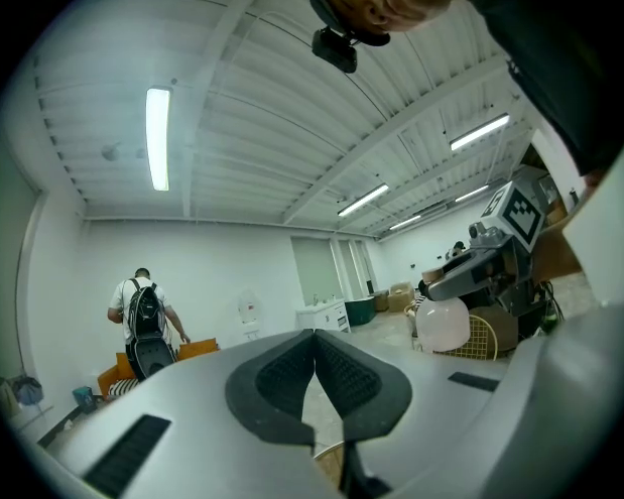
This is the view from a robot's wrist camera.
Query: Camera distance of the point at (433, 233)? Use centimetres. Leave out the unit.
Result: 471.3
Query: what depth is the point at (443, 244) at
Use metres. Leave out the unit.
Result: 4.515
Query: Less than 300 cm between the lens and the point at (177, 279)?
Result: yes
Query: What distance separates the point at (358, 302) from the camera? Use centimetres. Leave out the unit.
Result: 344.8
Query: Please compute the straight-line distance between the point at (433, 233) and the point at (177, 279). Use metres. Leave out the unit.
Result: 7.197
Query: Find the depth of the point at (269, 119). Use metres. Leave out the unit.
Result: 1.283
